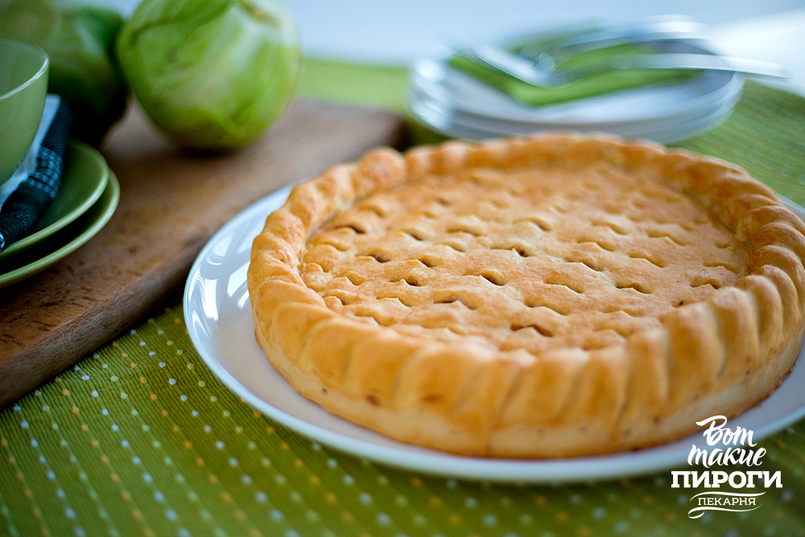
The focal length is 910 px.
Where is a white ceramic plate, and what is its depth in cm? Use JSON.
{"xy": [580, 109], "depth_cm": 51.3}
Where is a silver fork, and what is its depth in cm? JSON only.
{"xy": [615, 64], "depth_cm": 53.1}
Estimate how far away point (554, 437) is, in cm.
31.6
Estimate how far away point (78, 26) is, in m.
0.470
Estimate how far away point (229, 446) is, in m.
0.339
